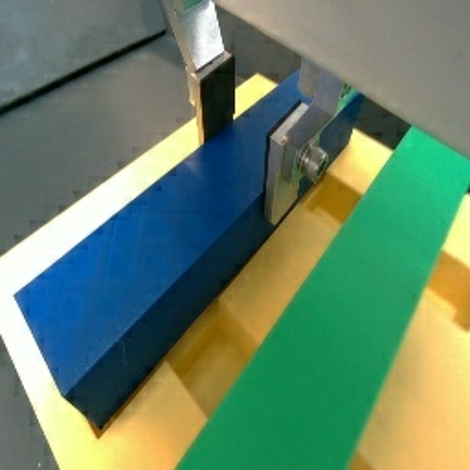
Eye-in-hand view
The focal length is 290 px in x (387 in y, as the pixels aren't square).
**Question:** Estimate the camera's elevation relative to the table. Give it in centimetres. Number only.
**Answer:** 17.6

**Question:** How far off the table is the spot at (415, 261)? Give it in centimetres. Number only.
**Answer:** 8.2

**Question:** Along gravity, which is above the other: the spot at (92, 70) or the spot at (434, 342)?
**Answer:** spot at (434, 342)

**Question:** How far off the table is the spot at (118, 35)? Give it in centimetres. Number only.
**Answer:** 1.7

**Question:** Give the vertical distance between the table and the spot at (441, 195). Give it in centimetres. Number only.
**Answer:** 8.2

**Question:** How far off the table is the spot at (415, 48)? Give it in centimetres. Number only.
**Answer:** 15.5

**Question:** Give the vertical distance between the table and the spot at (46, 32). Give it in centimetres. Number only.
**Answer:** 3.6

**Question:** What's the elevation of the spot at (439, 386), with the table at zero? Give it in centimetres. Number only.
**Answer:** 5.4

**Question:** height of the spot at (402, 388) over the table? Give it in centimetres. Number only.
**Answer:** 5.4

